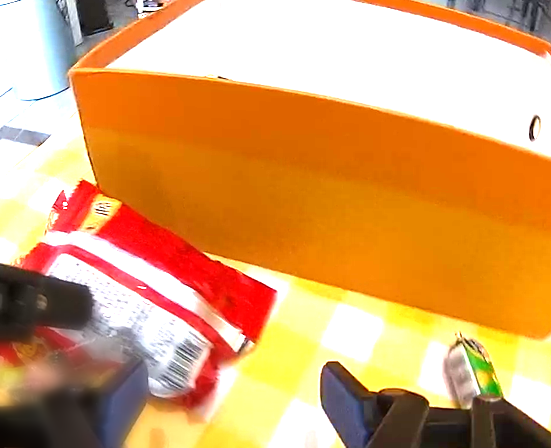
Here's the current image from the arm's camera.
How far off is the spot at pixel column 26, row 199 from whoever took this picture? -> 29.2 cm
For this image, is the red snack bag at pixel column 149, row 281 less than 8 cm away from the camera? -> No
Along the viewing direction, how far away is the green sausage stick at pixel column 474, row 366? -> 19.4 cm
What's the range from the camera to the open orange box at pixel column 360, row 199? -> 20.4 cm
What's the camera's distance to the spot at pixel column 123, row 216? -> 21.3 cm
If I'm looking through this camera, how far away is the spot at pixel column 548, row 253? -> 18.8 cm
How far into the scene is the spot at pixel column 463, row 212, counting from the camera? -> 19.0 cm
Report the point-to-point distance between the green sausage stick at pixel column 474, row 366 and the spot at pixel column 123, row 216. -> 19.2 cm
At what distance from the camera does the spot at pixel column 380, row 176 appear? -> 19.1 cm
